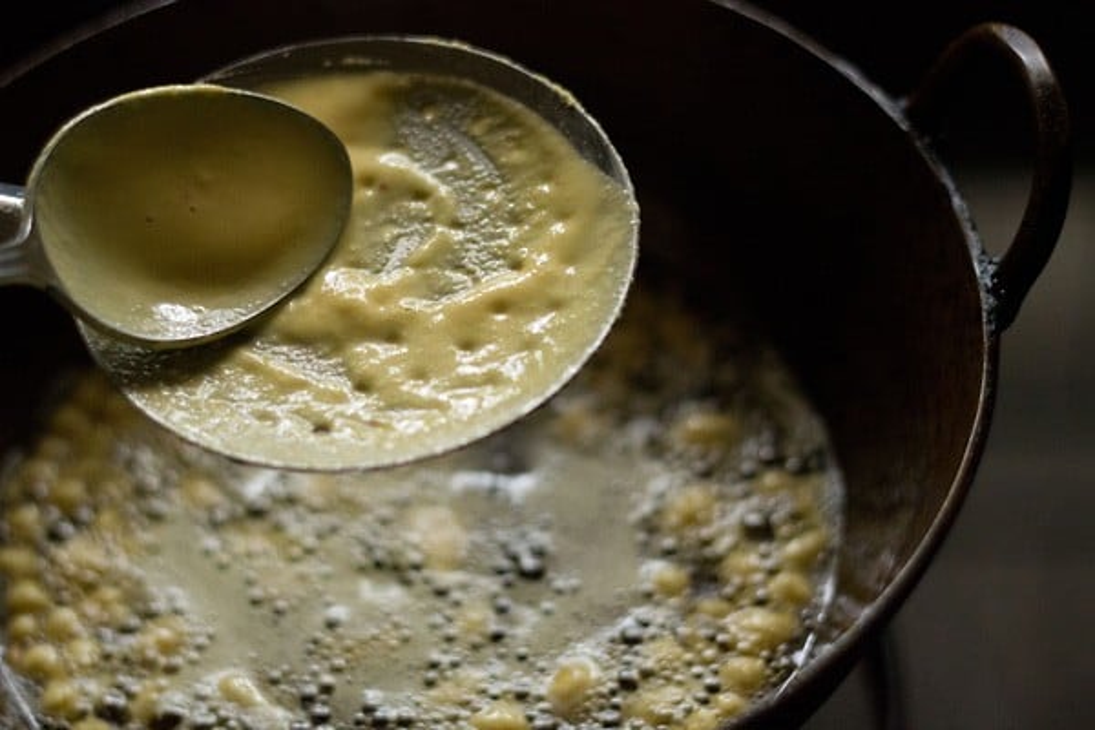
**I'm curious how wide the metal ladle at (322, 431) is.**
Close to 9.7 centimeters.

